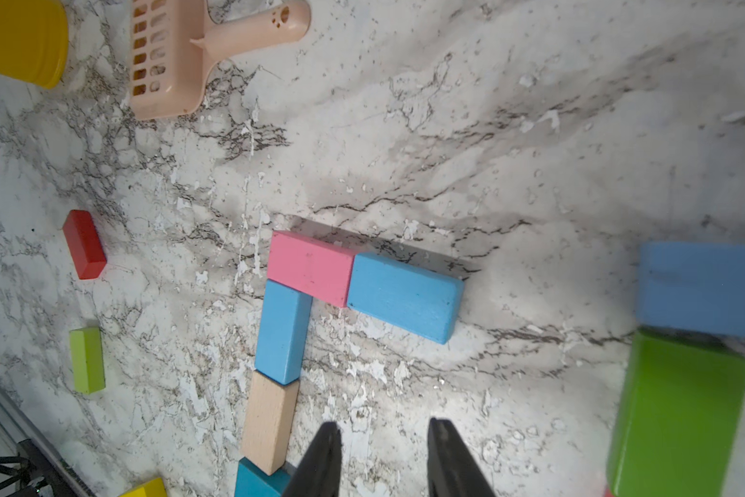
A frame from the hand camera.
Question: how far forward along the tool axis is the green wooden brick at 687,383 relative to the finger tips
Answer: 0.8 inches

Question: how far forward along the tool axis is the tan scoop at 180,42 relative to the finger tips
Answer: 8.0 inches

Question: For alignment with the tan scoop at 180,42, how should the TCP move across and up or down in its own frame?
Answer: 5.5 inches to the left and 4.5 inches up

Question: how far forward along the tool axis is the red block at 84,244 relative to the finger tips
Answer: 8.7 inches

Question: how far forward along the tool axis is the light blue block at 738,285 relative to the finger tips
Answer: 1.2 inches

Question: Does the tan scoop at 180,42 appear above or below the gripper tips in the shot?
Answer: above

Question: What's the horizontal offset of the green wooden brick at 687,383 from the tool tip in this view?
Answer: 4.3 inches to the right

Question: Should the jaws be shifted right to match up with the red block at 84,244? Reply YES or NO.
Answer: NO

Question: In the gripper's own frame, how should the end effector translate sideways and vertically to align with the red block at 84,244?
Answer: 11.3 inches to the left and 1.6 inches down

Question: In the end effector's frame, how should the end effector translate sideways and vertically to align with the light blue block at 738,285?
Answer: 4.7 inches to the right and 1.3 inches up

